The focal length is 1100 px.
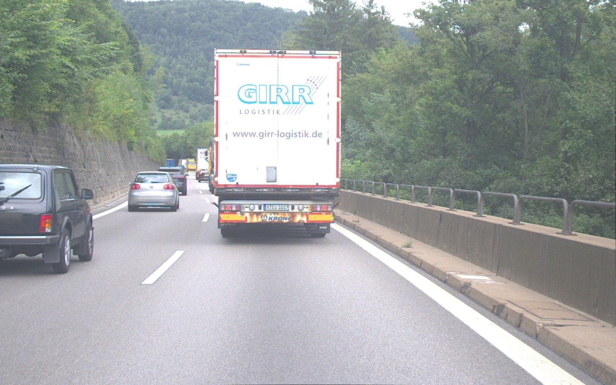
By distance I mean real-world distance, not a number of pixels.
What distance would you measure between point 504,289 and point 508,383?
5.28 m

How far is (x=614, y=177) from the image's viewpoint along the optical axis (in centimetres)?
2632

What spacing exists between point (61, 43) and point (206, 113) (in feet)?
38.5

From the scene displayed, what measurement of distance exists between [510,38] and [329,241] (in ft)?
48.7

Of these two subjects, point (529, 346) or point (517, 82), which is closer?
point (529, 346)

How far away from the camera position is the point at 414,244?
21.3m

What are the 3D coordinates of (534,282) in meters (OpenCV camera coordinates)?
(2.76, 1.12, 13.24)

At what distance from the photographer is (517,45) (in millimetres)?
36647

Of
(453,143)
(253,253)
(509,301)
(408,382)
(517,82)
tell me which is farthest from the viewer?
(453,143)

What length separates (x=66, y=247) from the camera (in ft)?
50.1

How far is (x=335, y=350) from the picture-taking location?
9510mm

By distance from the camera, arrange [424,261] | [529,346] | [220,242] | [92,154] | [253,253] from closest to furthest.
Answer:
[529,346] < [424,261] < [253,253] < [220,242] < [92,154]

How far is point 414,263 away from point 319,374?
1030 cm

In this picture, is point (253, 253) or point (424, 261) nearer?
point (424, 261)

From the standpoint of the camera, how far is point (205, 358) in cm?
904

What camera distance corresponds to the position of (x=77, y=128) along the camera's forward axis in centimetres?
4147

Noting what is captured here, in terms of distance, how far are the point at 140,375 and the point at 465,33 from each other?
33.8m

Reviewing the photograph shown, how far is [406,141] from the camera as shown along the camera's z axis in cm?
5749

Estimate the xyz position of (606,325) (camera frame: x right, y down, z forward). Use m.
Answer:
(2.84, 1.28, 10.41)

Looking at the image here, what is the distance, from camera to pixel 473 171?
126 ft

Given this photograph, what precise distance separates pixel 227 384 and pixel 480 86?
32.6m

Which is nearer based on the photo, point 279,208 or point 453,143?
point 279,208

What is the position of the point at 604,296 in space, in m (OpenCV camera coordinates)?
(2.91, 1.05, 10.72)
